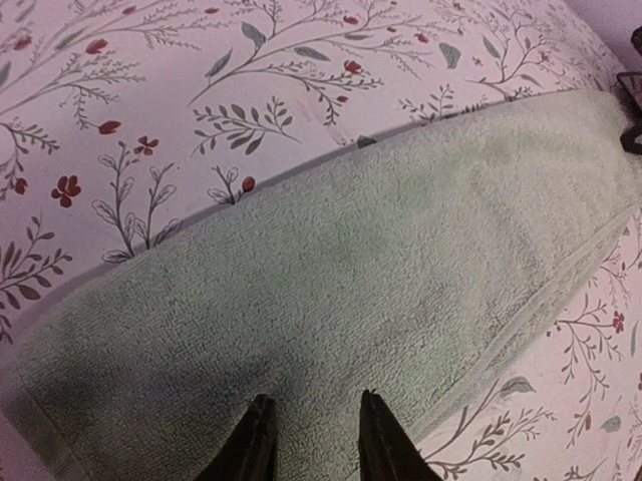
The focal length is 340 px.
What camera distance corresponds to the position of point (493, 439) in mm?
133

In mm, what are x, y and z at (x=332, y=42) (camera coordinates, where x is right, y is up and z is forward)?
(9, 125, 197)

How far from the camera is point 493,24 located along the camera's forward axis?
262mm

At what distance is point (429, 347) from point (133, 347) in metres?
0.12

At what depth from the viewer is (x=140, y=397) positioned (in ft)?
0.35

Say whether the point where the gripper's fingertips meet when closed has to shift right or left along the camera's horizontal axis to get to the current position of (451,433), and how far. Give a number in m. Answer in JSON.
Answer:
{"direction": "right", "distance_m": 0.061}

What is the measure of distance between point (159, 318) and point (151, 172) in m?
0.07

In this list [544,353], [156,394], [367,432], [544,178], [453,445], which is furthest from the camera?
[544,178]

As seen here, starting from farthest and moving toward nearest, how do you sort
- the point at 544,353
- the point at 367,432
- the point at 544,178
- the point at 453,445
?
the point at 544,178, the point at 544,353, the point at 453,445, the point at 367,432

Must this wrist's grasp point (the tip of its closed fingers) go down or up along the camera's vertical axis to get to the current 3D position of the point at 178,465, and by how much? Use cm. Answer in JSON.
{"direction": "down", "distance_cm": 3.3}

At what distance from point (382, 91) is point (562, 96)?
0.19 meters

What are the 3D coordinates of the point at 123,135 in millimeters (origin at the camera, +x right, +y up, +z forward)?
(-97, 50, 147)

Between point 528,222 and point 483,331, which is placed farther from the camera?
point 528,222

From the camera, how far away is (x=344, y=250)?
0.14 meters

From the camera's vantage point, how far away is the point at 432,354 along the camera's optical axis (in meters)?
0.13

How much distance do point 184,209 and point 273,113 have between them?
0.07 metres

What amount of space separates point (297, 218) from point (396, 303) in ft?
0.18

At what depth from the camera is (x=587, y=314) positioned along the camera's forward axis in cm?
16.9

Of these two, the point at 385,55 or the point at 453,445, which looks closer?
the point at 453,445

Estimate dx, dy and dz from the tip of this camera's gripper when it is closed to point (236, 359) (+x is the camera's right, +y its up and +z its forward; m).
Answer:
(-0.031, 0.006, 0.025)

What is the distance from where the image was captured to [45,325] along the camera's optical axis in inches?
4.08

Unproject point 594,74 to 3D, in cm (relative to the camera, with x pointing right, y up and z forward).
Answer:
(34.4, 20.0, 29.6)

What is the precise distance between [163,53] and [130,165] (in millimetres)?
80

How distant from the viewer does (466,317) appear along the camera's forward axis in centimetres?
14.3

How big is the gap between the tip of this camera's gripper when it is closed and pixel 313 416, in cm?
2.7

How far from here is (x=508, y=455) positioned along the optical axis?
0.429 feet

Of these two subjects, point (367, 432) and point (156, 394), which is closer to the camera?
point (367, 432)
